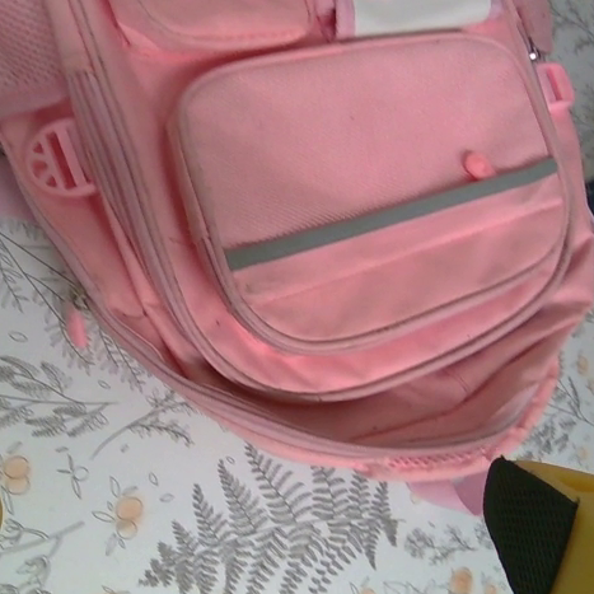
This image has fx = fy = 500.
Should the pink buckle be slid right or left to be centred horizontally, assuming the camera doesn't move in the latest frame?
right
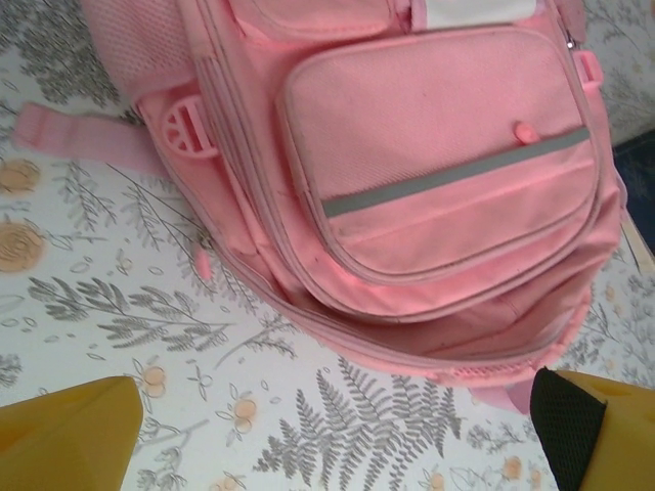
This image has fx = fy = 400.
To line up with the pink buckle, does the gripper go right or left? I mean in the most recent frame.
left
